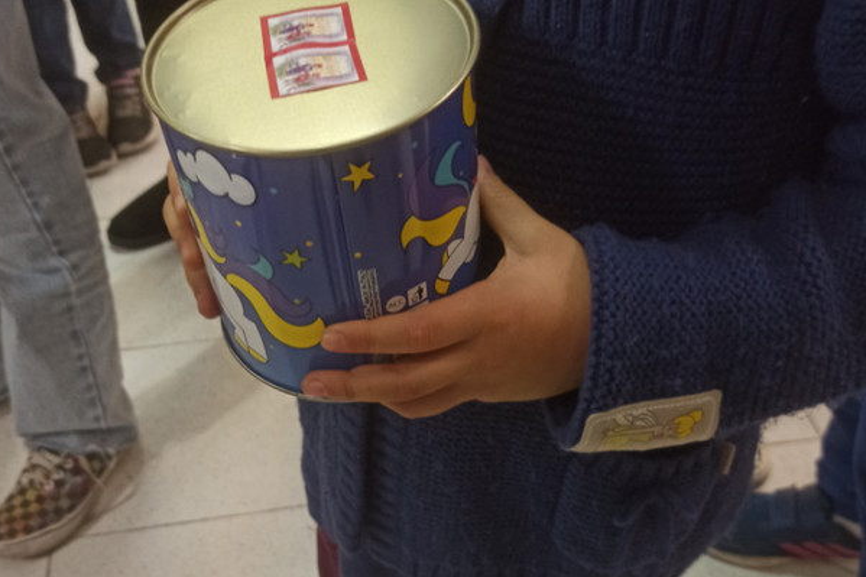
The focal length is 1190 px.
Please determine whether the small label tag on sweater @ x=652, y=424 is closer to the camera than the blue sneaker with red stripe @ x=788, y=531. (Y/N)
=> Y
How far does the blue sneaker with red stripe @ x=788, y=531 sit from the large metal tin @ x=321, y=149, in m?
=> Straight-line distance, the large metal tin @ x=321, y=149 to the blue sneaker with red stripe @ x=788, y=531: 0.740 meters.
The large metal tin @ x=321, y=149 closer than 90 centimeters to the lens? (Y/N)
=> Y
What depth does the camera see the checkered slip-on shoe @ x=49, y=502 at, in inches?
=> The camera sees the checkered slip-on shoe @ x=49, y=502 at a depth of 44.0 inches.
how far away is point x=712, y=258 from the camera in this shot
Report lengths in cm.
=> Point x=712, y=258 has a depth from the camera of 52.2 centimeters.
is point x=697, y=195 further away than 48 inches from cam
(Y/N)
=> N
